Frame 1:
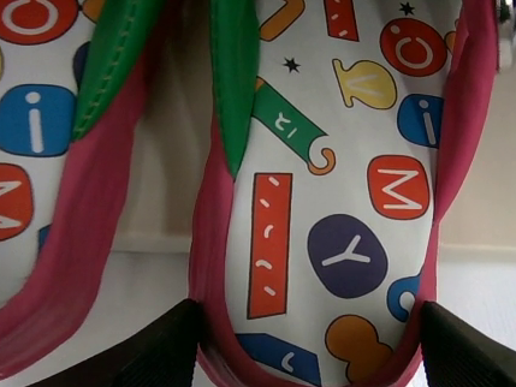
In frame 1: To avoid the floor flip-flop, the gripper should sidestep left.
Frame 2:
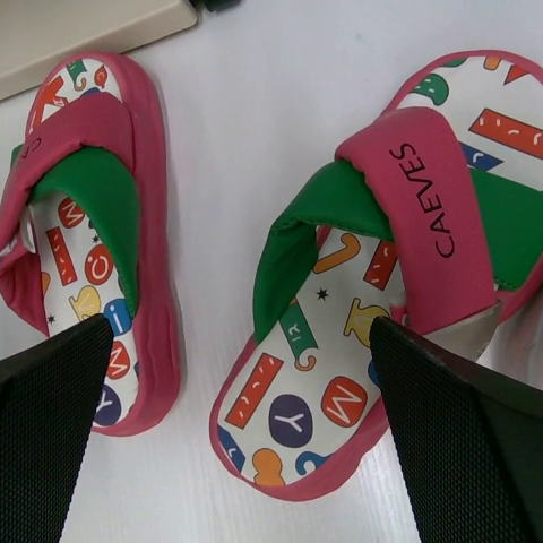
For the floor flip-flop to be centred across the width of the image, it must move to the left.
